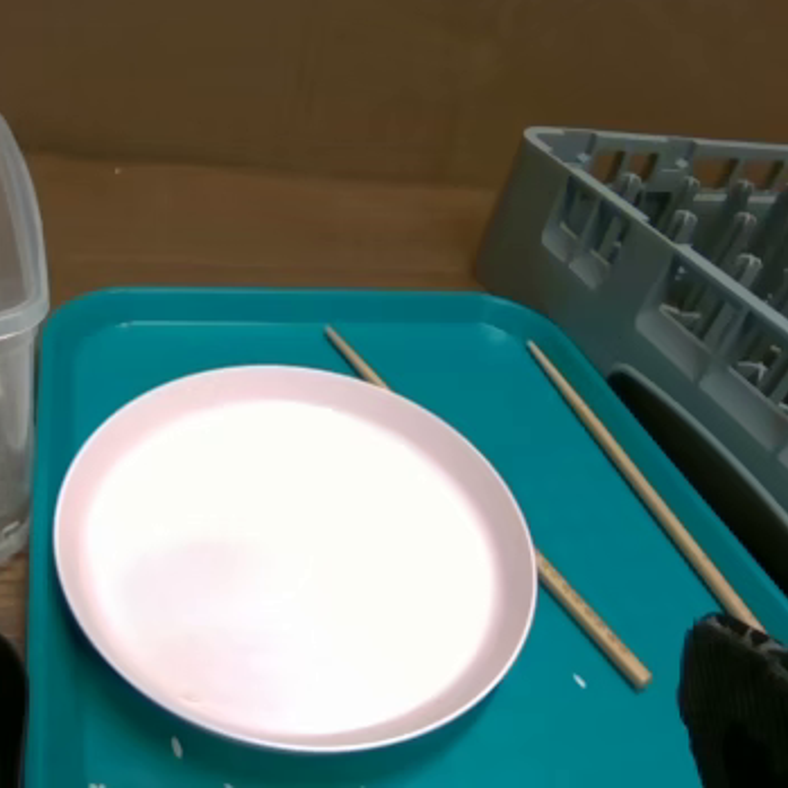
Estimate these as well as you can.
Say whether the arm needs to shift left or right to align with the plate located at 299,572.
Left
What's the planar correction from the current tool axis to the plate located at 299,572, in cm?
Left 1.3 cm, then down 12.0 cm
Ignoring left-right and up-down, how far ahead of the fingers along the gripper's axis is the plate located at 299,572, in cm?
About 15.4 cm
